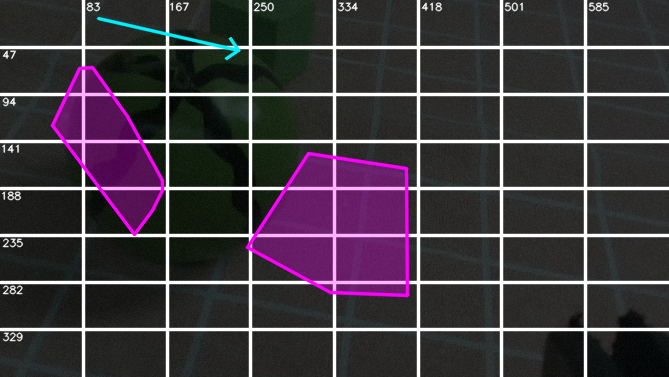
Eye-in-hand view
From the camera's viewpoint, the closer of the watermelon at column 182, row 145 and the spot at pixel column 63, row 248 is the watermelon at column 182, row 145.
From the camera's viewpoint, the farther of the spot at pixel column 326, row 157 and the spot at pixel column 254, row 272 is the spot at pixel column 326, row 157.
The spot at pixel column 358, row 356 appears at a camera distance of 256 mm.
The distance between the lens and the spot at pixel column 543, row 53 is 413 mm.
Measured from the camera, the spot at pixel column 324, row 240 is 292 mm away.
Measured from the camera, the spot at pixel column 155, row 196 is 228 mm away.
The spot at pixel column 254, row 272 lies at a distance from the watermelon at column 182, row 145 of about 69 mm.
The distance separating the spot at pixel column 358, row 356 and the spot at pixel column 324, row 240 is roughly 52 mm.
